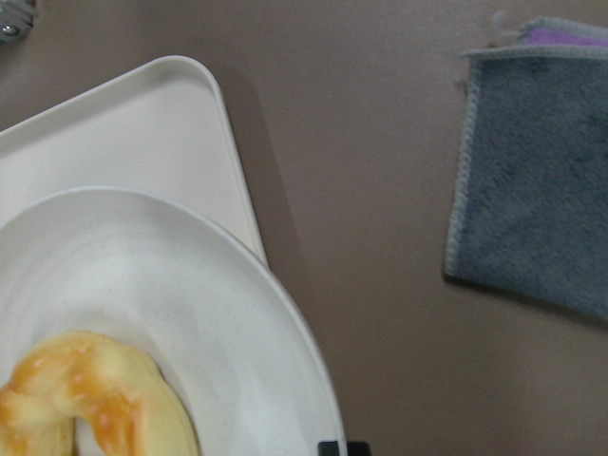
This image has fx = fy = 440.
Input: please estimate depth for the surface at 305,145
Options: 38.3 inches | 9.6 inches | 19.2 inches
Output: 9.6 inches
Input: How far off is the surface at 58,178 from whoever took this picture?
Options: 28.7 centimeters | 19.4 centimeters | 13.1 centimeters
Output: 28.7 centimeters
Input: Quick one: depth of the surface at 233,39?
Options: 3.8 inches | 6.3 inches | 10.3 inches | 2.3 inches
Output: 10.3 inches
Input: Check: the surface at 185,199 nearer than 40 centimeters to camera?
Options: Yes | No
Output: Yes
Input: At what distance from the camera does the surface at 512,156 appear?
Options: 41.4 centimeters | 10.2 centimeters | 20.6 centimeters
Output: 20.6 centimeters
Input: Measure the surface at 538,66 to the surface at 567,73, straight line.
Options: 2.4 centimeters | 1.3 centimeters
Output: 1.3 centimeters
